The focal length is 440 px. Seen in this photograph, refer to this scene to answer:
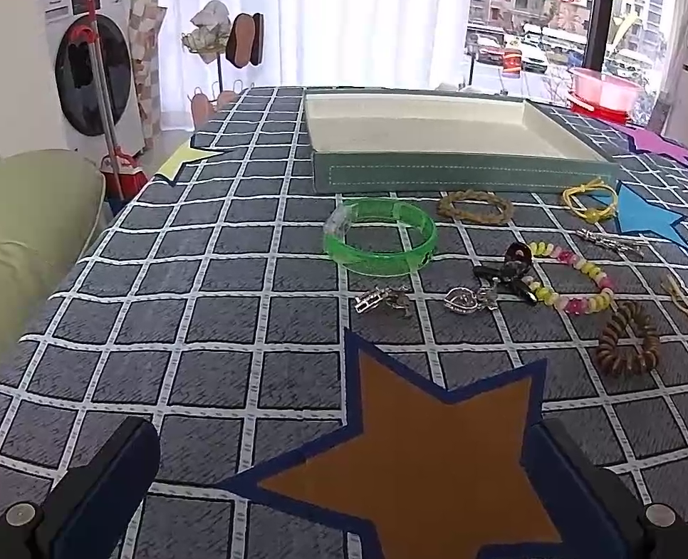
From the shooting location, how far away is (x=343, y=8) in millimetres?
1685

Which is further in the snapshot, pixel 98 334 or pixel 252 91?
pixel 252 91

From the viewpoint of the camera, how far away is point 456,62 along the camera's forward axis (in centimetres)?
181.7

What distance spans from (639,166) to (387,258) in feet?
1.37

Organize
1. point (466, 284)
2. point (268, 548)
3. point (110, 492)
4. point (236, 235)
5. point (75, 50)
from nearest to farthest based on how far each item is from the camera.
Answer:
point (110, 492) < point (268, 548) < point (466, 284) < point (236, 235) < point (75, 50)

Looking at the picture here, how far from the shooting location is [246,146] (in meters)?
0.43

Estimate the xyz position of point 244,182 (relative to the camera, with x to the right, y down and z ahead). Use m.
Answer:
(-0.084, -0.082, 0.359)

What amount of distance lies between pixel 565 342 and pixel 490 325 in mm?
45

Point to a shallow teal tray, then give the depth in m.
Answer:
(465, 163), 0.334 m

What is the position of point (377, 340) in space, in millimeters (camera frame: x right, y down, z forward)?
(17, 30, 219)

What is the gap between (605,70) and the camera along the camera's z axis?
6.083 feet

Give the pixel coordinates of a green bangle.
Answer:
(381, 238)

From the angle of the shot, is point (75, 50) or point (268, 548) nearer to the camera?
point (268, 548)

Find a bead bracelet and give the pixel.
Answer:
(572,277)

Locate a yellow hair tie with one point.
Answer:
(591, 200)

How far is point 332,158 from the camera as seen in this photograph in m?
0.32

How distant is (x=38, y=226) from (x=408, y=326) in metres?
0.51

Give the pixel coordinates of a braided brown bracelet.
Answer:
(473, 207)

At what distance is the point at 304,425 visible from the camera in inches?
7.00

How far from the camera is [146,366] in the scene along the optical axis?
0.20m

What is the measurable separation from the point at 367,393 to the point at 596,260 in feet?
0.67

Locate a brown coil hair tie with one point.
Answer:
[629, 339]

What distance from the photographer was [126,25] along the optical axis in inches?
58.51
